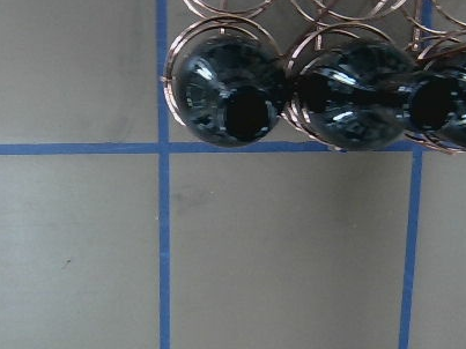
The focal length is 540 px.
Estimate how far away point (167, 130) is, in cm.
49.6
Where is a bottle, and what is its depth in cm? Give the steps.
Position in the image: (363, 93)
Edge pixels: (356, 41), (390, 143)
Size in the image = √((390 − 356)² + (143 − 41)²) = 108 px
Physical size ≈ 6.7 cm
Depth = focal length × physical size / size in the image = 540 × 6.7 / 108 = 33.5 cm
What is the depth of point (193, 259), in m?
0.517
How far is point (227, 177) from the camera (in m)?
0.503
